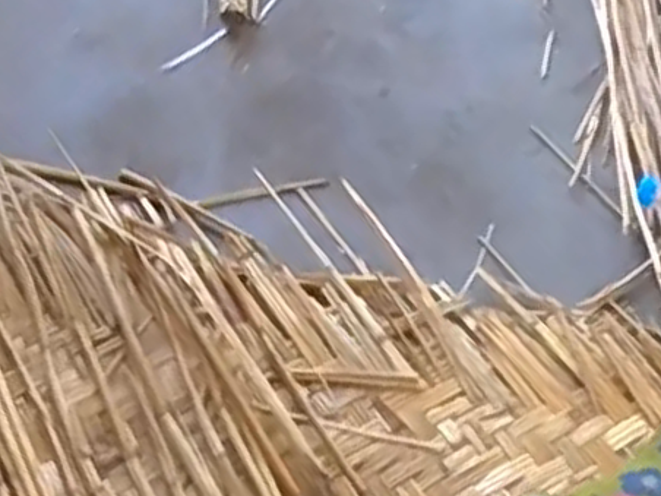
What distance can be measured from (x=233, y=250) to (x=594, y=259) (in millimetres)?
401

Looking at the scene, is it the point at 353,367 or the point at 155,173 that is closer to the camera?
the point at 353,367

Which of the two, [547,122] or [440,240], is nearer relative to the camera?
[440,240]

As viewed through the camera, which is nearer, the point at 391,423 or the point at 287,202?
the point at 391,423

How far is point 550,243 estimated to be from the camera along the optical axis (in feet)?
3.547

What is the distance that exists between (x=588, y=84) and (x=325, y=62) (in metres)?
0.351

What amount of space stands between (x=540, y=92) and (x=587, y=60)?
90mm

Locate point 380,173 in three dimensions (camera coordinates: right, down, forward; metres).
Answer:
(0.061, -0.089, 1.144)

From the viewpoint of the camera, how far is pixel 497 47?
4.348 ft

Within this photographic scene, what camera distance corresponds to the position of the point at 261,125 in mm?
1217

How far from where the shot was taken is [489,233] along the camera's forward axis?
1.096m

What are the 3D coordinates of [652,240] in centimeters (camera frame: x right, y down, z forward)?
(36.3, -0.8, 106.3)

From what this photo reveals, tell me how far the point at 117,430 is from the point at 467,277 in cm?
39.6

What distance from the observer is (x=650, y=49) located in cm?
125.3

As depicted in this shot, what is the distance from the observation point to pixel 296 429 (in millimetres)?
894

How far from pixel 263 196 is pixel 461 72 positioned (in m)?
0.356

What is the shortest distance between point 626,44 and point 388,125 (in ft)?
1.123

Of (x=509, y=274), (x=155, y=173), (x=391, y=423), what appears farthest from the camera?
(x=155, y=173)

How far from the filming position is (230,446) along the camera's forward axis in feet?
2.909

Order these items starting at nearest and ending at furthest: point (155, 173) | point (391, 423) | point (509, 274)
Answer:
1. point (391, 423)
2. point (509, 274)
3. point (155, 173)

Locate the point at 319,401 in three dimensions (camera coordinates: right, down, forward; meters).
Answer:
(-0.009, 0.146, 0.912)

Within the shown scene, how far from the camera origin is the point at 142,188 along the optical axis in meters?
1.126

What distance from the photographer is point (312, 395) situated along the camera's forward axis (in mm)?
916
